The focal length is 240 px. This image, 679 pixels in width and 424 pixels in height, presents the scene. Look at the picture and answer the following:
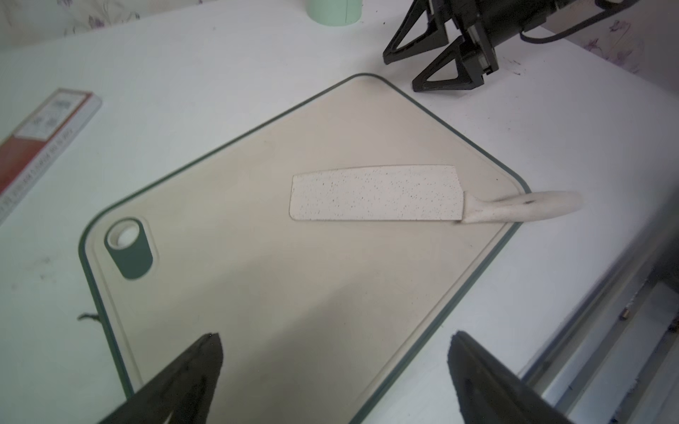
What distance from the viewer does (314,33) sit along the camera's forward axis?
0.439 m

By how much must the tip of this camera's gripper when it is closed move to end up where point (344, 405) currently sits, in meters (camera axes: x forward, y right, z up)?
(0.083, 0.006, -0.088)

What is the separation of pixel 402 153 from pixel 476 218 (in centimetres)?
11.0

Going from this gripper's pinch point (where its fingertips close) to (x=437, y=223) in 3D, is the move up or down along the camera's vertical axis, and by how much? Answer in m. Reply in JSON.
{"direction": "up", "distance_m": 0.035}

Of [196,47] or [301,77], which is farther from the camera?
[196,47]

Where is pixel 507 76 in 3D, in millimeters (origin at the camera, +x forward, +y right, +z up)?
(386, 278, 202)

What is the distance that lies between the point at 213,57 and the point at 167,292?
14.47 inches

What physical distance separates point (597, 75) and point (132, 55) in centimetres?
78.8

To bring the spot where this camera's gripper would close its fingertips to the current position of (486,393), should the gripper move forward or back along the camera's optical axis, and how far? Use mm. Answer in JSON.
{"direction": "back", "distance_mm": 22}

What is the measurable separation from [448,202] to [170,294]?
0.286 m

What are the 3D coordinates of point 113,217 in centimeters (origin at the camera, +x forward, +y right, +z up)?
(24.5, -23.1, -0.9)

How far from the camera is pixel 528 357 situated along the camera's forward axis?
0.653ft

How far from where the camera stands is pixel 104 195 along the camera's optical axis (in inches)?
10.20

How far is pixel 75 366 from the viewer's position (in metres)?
0.186

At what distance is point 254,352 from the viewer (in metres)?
0.192

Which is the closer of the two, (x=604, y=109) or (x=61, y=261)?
(x=61, y=261)

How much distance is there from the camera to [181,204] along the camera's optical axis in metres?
0.254

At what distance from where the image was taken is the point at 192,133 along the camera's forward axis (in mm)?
309

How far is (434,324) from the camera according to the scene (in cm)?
20.7

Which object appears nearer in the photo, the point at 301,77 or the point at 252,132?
the point at 252,132

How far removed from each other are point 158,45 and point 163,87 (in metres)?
0.123

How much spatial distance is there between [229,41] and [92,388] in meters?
0.478

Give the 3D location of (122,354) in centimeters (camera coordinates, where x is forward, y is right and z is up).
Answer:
(18.9, -17.2, -10.9)

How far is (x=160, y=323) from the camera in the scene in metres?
0.200

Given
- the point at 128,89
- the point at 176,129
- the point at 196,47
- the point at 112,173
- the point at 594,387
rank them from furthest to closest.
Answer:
the point at 196,47, the point at 128,89, the point at 176,129, the point at 112,173, the point at 594,387

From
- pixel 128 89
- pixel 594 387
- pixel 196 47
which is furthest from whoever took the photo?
pixel 196 47

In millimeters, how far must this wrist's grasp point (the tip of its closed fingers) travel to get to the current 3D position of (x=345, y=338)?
116
